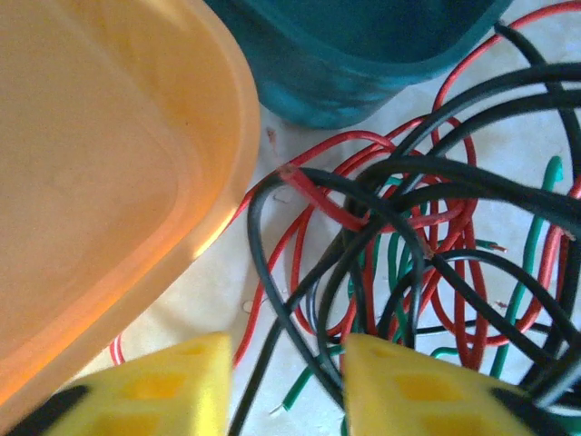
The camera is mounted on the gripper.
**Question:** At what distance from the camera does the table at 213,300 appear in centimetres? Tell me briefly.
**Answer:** The depth is 14.8 centimeters.

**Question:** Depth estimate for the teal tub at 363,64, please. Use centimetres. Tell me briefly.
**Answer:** 10.9 centimeters from the camera.

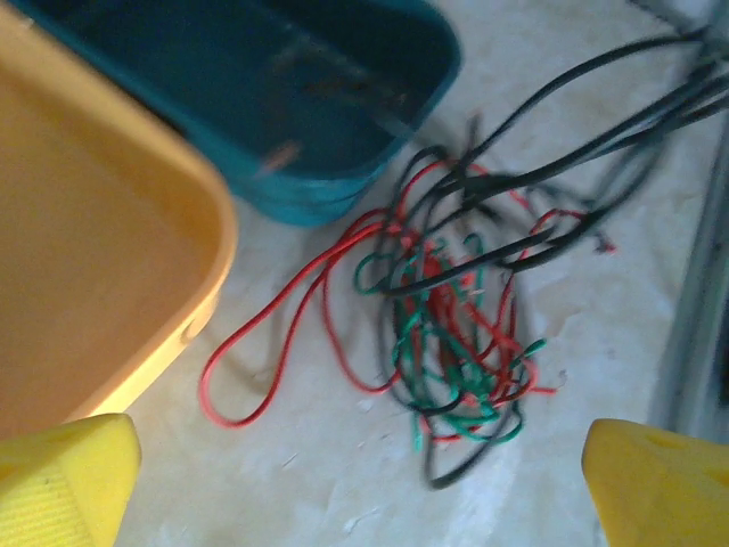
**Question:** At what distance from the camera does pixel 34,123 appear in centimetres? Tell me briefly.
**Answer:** The depth is 24.9 centimeters.

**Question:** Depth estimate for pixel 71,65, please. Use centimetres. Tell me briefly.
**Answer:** 19.9 centimeters from the camera.

